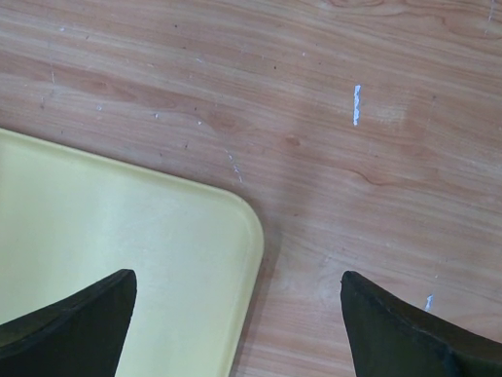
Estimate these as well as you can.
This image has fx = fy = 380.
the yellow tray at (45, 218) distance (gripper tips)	179 millimeters.
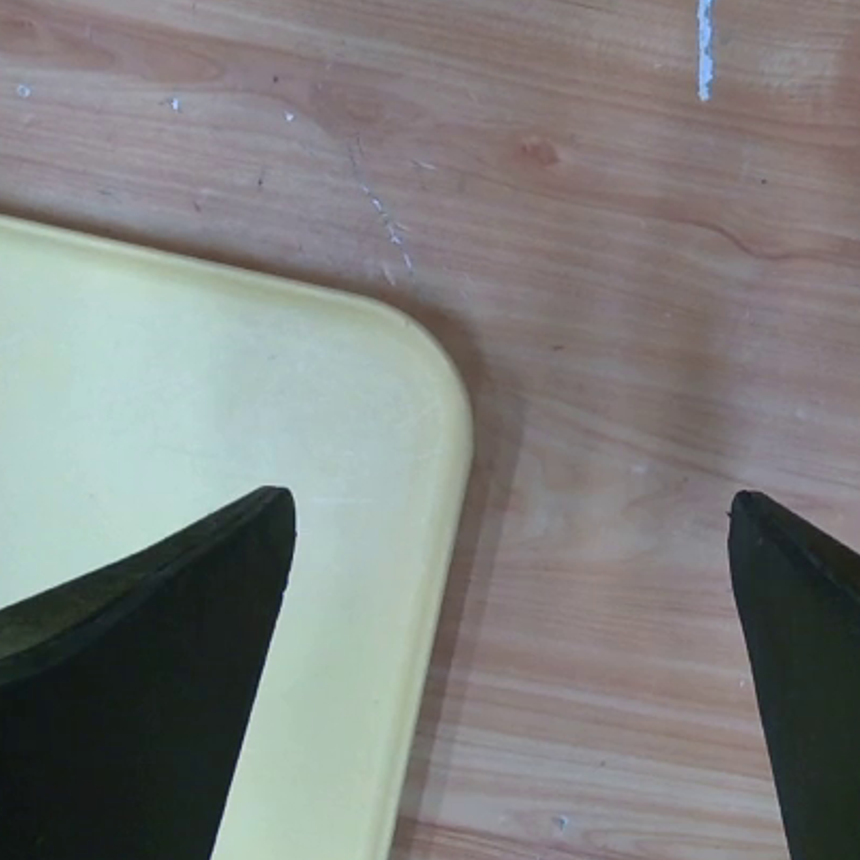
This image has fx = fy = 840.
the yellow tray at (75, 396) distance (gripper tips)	142 millimeters.
